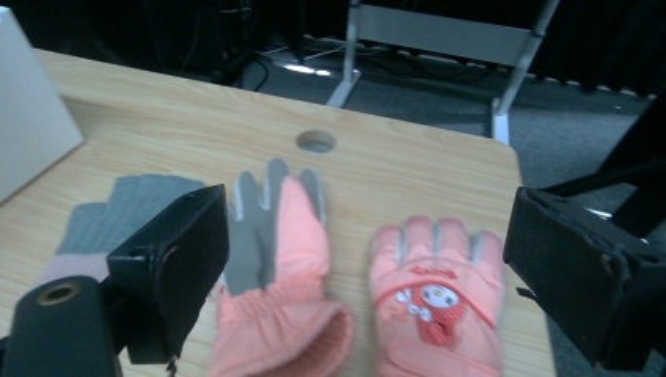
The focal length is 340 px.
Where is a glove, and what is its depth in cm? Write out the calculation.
Pixel: (435, 270)
Opposite edges: (372, 295), (501, 298)
Span in the image = sqrt((501 - 372)**2 + (298 - 295)**2) = 129 px
Real span ~ 9.2 cm
Distance from the camera = focal length * real span / span in the image = 340 * 9.2 / 129 = 24.2 cm
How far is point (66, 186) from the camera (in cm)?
35.6
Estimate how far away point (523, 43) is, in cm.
137.9
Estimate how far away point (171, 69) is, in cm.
164.2
